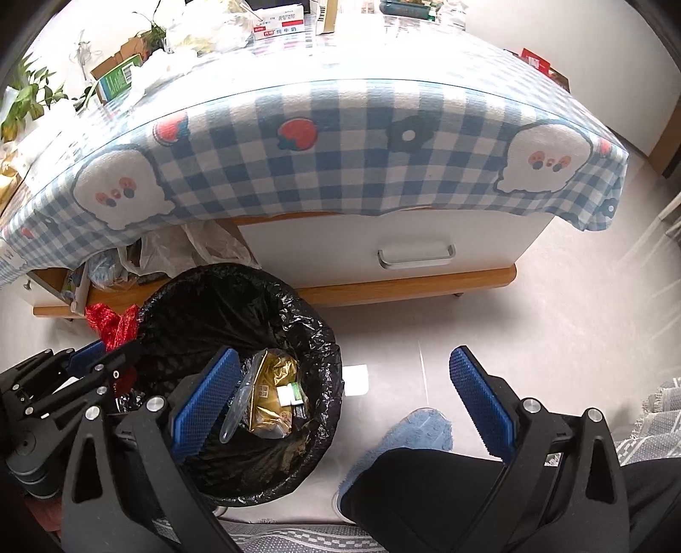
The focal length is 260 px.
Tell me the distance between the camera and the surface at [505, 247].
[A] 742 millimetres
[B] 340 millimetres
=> [B]
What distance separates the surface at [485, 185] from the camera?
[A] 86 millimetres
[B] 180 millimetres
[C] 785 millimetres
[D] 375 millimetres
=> [B]
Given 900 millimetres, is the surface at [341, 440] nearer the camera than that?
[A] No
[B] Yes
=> [B]
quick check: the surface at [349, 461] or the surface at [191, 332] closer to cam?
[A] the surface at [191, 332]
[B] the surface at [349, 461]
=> [A]
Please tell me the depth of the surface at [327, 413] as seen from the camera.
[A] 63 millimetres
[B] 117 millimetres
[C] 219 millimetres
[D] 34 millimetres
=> [C]
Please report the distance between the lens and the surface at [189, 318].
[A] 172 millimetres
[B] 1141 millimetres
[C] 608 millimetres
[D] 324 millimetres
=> [D]
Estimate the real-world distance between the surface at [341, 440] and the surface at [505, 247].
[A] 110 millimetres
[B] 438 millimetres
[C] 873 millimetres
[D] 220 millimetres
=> [B]
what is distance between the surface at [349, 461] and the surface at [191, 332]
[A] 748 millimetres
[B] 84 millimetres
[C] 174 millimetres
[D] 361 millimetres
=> [D]
